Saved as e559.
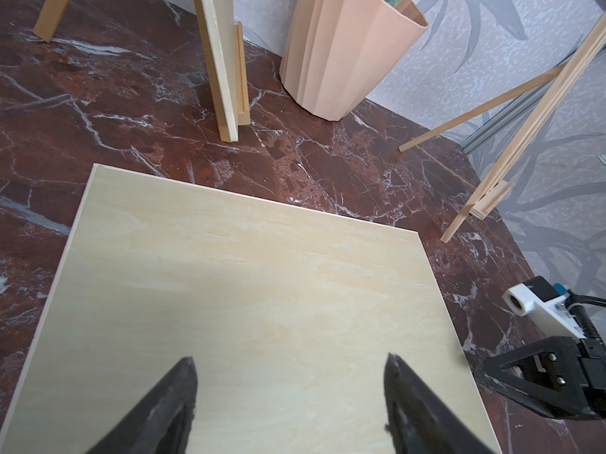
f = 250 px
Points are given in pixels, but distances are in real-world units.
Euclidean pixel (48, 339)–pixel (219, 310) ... 11.5 centimeters.
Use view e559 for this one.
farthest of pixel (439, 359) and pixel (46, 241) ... Pixel (439, 359).
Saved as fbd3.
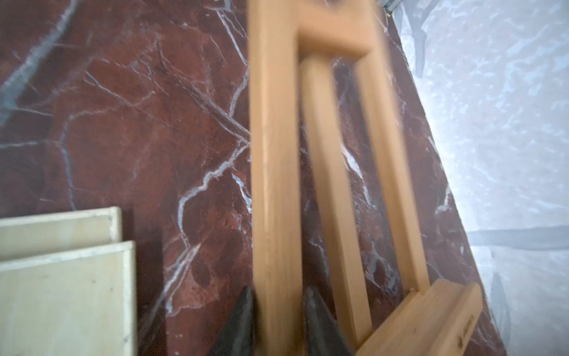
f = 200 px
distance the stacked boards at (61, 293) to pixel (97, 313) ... 1.6 centimeters.
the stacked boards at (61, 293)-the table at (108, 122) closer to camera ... The stacked boards.
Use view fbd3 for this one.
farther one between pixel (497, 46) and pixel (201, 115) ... Pixel (497, 46).
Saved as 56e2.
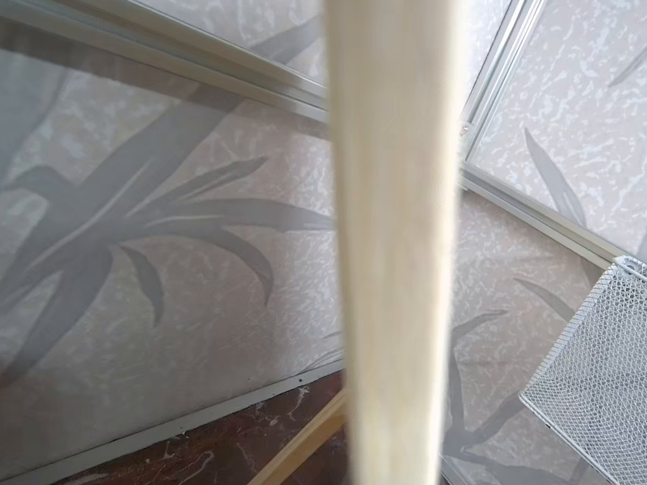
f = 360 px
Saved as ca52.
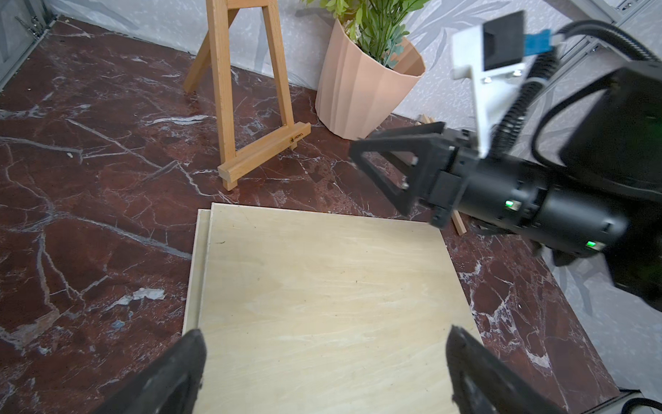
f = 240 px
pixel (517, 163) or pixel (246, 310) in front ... Pixel (517, 163).
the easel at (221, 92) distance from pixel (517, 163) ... 32.8 centimeters.
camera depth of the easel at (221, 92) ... 30.7 centimeters.
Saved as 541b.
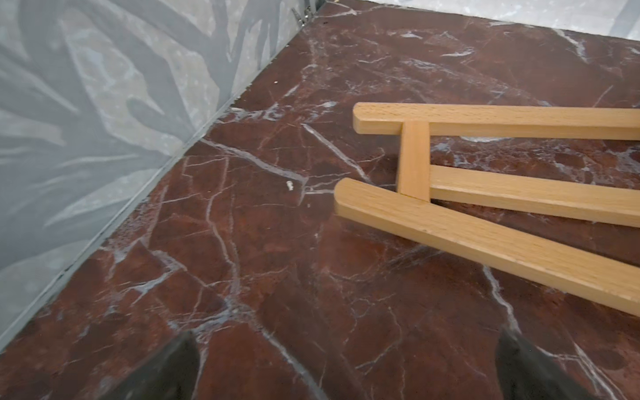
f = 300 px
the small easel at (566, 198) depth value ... 17.6 centimeters.
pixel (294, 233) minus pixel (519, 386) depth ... 12.3 centimeters.
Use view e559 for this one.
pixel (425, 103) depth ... 71.8 centimeters.
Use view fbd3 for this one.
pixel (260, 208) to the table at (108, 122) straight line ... 10.4 centimeters.
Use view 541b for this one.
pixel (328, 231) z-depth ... 20.1 centimeters.
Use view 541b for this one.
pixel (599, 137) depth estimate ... 20.1 centimeters.
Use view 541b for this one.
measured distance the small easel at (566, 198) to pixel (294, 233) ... 17.6 centimeters.
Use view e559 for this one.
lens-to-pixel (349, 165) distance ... 45.1 centimeters.
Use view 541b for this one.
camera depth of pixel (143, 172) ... 29.9 centimeters.
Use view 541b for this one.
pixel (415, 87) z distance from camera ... 27.0 centimeters.
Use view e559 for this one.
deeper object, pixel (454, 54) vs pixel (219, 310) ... Pixel (454, 54).
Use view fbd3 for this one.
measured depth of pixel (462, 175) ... 28.8 centimeters.
